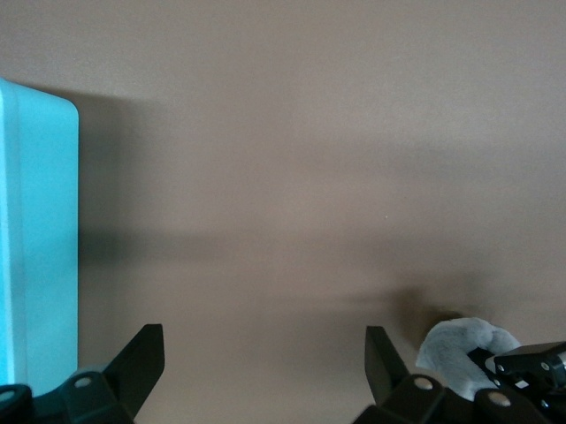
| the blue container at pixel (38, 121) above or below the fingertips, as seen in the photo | above |
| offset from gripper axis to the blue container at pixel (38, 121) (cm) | 14.8 left; 11.8 up |
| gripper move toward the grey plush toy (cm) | 16.2 right; 7.9 down; 15.4 forward |
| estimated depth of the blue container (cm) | 21.8 |
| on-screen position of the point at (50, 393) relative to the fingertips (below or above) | below |
